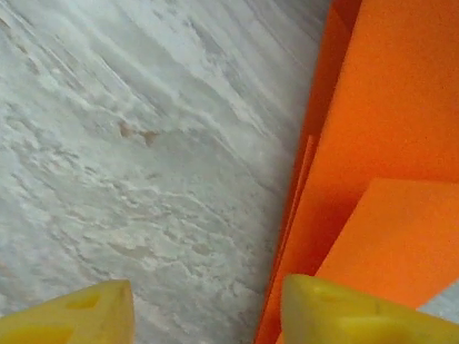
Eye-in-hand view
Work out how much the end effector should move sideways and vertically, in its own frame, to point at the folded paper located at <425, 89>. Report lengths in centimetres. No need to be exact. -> 6 centimetres to the right and 3 centimetres up
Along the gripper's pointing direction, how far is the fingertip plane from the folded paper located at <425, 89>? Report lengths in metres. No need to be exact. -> 0.05 metres
